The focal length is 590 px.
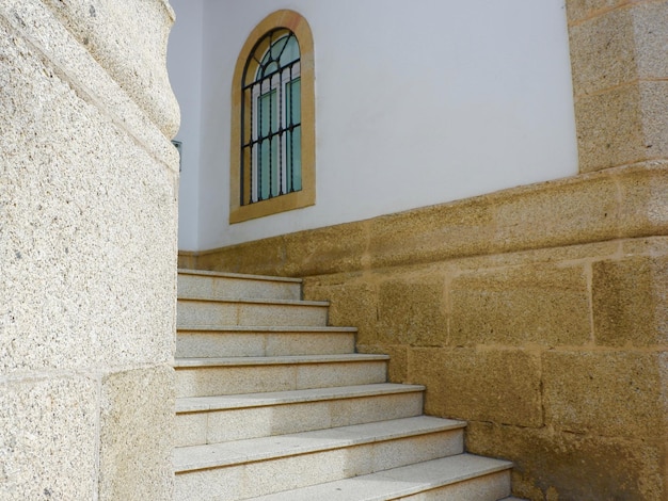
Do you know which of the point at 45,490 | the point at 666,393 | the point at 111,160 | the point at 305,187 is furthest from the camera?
the point at 305,187

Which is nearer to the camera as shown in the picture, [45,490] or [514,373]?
[45,490]

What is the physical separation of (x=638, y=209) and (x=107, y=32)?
2.58 metres

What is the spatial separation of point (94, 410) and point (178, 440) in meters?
1.63

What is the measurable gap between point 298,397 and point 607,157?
2043 millimetres

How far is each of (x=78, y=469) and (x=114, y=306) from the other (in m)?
0.32

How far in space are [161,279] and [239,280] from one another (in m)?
2.89

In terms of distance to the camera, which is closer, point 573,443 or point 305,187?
point 573,443

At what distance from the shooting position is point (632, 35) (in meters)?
3.06

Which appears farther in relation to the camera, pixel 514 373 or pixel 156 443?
pixel 514 373

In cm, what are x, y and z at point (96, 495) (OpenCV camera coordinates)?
(-45, 47, 112)

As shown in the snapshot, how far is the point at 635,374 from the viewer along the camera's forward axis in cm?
282

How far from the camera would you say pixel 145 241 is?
4.53ft

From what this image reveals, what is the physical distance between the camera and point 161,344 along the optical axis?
146cm

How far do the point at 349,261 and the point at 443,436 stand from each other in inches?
57.6

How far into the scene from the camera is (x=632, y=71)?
304 cm

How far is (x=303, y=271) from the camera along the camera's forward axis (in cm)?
469

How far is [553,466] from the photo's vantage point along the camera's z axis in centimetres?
310

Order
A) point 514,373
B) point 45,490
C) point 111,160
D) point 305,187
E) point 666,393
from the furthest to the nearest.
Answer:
point 305,187 > point 514,373 > point 666,393 > point 111,160 > point 45,490

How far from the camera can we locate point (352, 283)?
4266 mm

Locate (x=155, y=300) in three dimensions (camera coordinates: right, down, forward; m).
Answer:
(-0.43, 0.12, 1.42)

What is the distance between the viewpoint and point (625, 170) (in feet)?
9.71

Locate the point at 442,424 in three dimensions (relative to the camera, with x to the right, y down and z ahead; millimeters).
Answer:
(615, 991, 3357)
